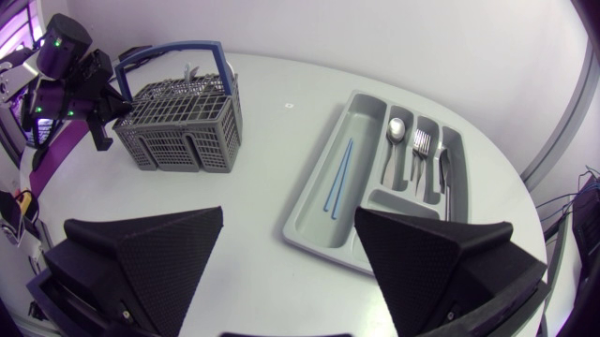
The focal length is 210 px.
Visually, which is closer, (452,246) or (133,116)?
(452,246)

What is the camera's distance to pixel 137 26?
78.5 centimetres

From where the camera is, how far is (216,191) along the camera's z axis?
338 mm

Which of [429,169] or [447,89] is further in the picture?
[447,89]

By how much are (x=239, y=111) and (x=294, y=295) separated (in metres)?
0.316

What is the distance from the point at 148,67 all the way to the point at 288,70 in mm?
641

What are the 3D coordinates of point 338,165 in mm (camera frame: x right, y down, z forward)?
(85, 13, 376)

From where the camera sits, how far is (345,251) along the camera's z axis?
0.798ft

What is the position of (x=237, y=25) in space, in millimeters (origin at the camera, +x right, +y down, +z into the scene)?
(-198, -488, 660)

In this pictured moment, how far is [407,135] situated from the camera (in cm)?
39.9

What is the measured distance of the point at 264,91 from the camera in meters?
0.545

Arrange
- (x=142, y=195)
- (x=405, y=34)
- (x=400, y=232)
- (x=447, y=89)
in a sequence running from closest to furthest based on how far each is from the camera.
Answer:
(x=400, y=232) → (x=142, y=195) → (x=405, y=34) → (x=447, y=89)

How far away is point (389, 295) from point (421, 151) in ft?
1.351

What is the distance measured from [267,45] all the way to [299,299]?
747 mm

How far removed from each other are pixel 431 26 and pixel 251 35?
602 mm

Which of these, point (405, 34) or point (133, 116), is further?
point (405, 34)

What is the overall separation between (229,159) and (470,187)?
1.420 ft

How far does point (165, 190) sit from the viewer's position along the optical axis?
1.096 feet

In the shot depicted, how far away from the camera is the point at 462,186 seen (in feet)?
0.985

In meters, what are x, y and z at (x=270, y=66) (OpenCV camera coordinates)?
(-0.068, -0.297, 0.650)

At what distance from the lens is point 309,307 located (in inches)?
8.77

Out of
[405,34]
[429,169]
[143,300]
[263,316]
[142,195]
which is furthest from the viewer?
[405,34]

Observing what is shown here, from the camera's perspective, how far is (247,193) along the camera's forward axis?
0.338 metres
